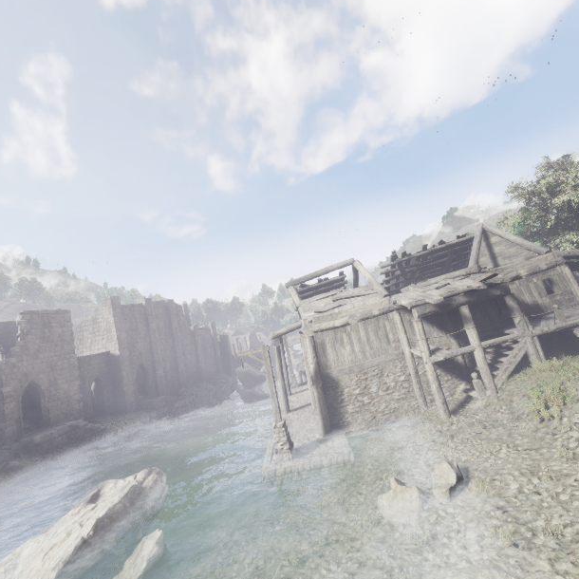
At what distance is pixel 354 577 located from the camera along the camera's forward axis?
6.97 m

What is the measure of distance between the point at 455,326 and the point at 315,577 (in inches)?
510

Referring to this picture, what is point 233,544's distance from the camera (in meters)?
9.61

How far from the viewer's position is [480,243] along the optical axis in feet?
65.8

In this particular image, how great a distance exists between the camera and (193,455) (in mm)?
19499

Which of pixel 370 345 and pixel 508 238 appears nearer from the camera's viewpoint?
pixel 370 345

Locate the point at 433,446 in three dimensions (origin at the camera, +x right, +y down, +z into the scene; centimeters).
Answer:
(553, 605, 1160)

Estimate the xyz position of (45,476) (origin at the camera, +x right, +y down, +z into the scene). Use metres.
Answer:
(-14.93, 11.48, 18.69)

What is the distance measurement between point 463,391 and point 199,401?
101ft

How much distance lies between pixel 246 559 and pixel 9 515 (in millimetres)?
13706

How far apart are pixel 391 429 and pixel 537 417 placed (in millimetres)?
6264

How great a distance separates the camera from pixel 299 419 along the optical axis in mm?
18764

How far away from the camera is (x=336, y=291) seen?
18.4 m

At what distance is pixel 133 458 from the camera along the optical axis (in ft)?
67.7

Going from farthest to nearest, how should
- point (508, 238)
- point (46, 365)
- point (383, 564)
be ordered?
point (46, 365), point (508, 238), point (383, 564)

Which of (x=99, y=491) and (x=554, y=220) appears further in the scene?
(x=554, y=220)

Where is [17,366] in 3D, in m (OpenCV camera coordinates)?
(-21.18, 6.06, 23.87)

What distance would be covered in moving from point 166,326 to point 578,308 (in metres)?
41.3

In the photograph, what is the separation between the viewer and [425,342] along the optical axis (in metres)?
13.8

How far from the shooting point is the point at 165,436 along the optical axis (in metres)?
25.0

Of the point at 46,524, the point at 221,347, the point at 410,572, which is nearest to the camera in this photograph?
the point at 410,572

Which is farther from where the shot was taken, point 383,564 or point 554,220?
point 554,220

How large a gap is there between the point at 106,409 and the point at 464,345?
33762 mm
